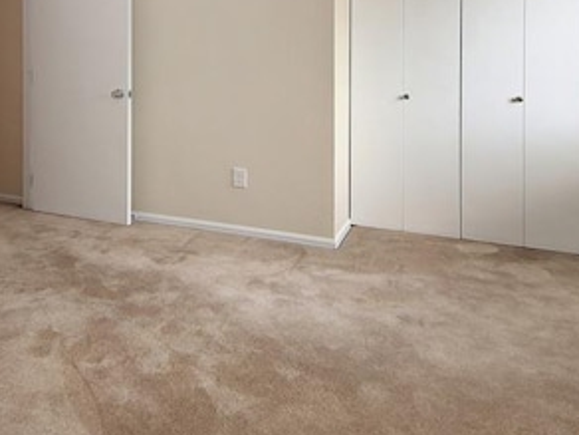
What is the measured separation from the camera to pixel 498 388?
2117 mm

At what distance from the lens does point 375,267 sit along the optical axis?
11.1 ft

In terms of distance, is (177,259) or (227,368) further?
(177,259)

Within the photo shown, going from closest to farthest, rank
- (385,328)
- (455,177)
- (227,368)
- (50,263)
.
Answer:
(227,368)
(385,328)
(50,263)
(455,177)

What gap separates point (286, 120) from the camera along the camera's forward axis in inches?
147

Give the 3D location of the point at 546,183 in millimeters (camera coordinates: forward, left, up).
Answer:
(3704, -1541, 219)

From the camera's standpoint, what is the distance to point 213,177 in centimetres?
400

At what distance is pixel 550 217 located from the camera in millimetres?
3735

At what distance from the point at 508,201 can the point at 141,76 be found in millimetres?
2600

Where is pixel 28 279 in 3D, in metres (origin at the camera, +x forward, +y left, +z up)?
(3.00, 1.38, -0.32)

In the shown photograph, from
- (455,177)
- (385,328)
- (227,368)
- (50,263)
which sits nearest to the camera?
(227,368)

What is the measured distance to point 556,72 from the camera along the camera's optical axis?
3.56 metres

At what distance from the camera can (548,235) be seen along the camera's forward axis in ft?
12.3

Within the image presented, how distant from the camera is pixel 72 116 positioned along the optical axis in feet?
13.7

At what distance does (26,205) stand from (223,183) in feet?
5.65

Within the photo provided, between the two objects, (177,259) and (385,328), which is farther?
(177,259)

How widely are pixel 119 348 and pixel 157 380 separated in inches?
12.0

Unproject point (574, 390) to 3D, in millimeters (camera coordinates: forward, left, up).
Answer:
(2131, -951, -574)

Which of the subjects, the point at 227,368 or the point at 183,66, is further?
the point at 183,66

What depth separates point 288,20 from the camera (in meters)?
3.62

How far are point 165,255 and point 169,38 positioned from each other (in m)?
1.54

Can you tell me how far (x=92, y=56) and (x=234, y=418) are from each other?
306 cm

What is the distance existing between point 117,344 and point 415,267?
1.75 meters
